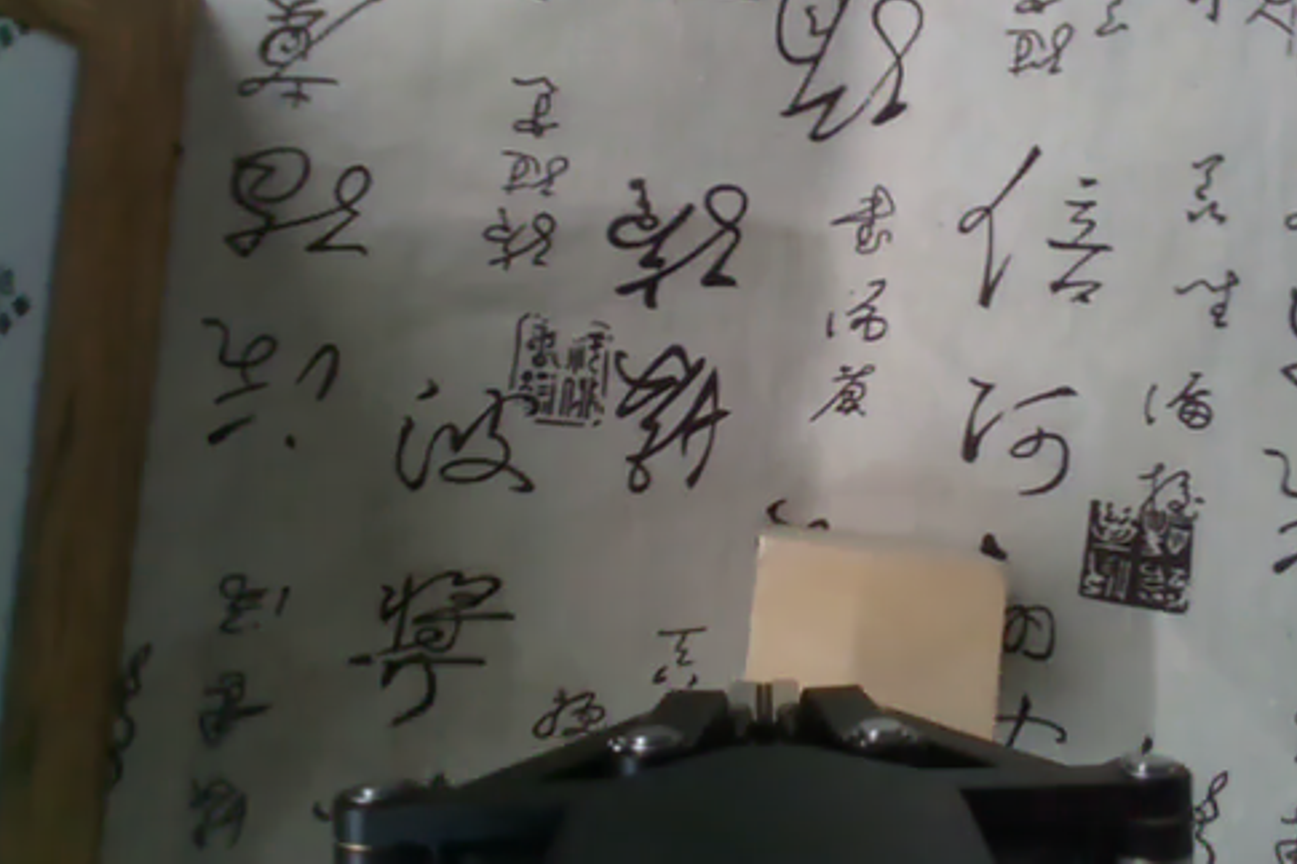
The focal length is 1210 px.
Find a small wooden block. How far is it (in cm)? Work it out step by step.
Pixel: (875, 613)
Edges: (754, 608), (999, 650)
Apparent size = √((999 - 754)² + (650 - 608)²) = 249 px
Real size ≈ 5.9 cm
Depth = focal length · real size / apparent size = 1210 · 5.9 / 249 = 28.7 cm
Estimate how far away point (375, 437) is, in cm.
34.1
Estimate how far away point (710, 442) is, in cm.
34.2
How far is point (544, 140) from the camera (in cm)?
34.8
